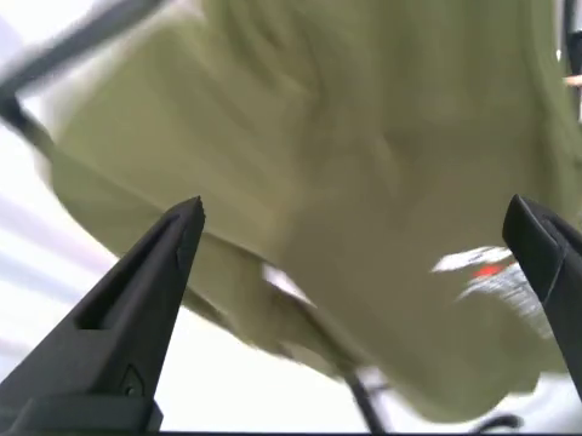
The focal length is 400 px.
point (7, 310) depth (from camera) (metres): 1.38
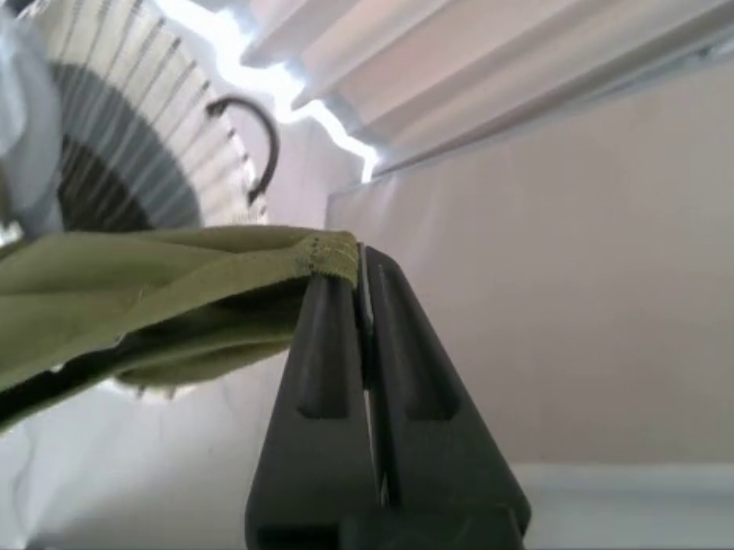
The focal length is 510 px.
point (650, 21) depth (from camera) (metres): 1.21
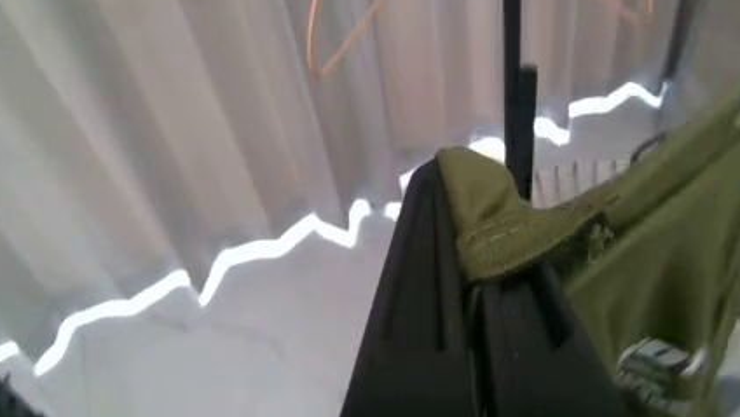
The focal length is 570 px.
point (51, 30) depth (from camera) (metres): 1.10
